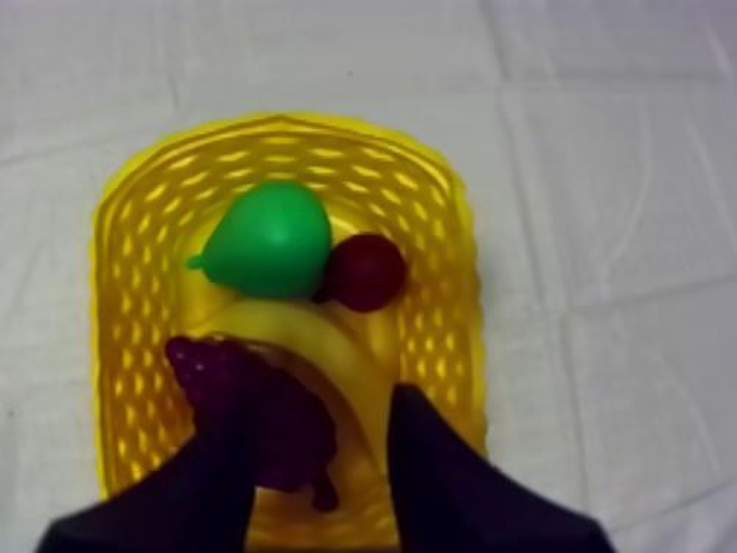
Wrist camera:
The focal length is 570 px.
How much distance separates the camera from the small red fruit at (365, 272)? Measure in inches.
approx. 12.5 in

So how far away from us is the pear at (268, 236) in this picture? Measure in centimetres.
approx. 30.0 cm

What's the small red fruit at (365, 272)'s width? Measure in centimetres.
approx. 4.5 cm

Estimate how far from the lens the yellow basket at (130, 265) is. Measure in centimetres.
approx. 27.8 cm

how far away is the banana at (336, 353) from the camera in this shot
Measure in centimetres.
approx. 31.5 cm

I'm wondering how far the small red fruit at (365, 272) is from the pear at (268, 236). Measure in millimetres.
approx. 58 mm

